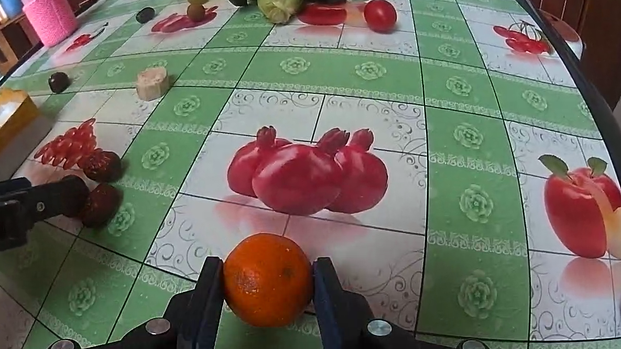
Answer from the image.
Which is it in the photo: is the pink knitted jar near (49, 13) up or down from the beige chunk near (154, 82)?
up
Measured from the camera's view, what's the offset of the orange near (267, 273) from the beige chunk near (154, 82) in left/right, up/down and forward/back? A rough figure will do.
right by 9cm / down by 11cm / back by 13cm
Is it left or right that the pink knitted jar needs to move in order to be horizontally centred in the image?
right
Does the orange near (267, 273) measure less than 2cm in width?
no
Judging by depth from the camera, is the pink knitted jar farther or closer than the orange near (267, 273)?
farther
